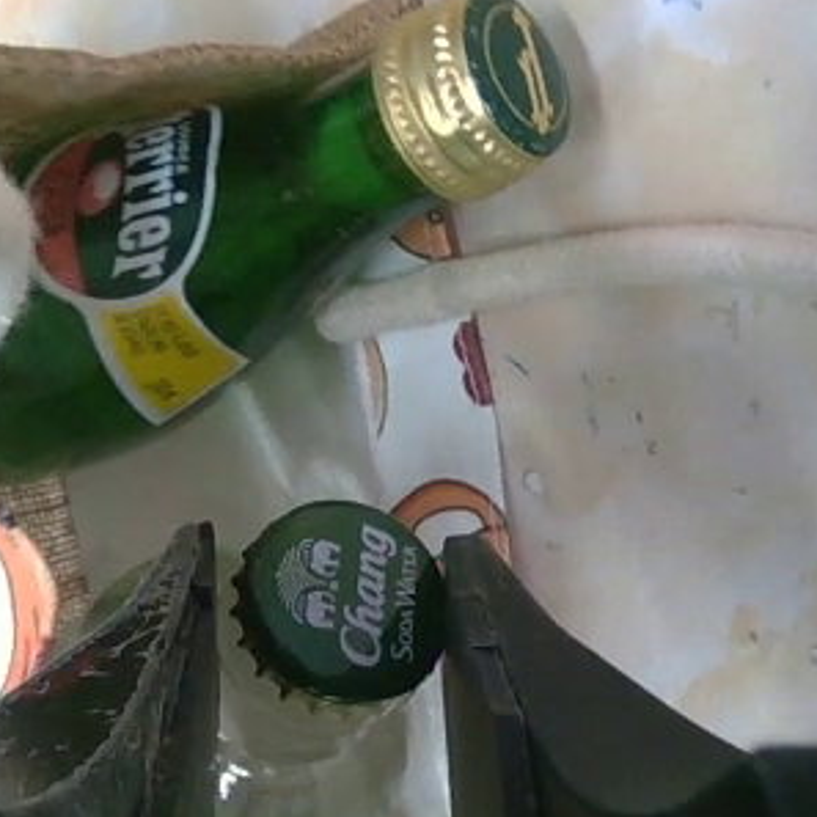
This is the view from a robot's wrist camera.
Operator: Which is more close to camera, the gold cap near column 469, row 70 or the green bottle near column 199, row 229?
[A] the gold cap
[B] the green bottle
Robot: A
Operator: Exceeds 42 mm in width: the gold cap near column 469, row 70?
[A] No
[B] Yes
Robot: A
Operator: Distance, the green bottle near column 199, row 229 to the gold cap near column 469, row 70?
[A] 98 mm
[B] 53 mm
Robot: B
